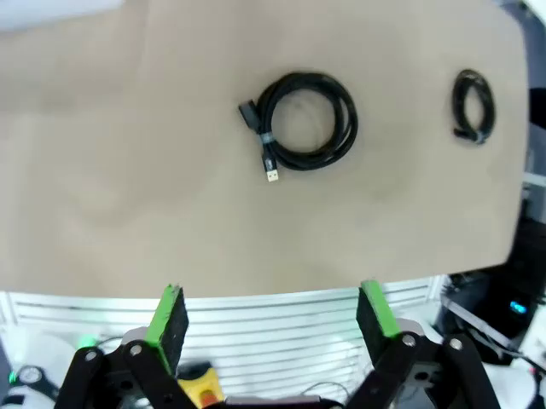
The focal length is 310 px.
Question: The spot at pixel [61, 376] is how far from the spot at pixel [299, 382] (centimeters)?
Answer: Best guess: 52.7 cm.

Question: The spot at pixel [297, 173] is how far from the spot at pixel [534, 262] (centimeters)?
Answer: Best guess: 197.8 cm.

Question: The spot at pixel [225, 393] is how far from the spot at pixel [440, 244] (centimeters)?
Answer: Best guess: 54.9 cm.

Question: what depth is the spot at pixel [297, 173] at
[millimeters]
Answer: About 380 mm from the camera.

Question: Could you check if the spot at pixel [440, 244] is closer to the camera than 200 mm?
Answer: no

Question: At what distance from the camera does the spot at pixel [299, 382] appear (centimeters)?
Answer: 66.5 cm.

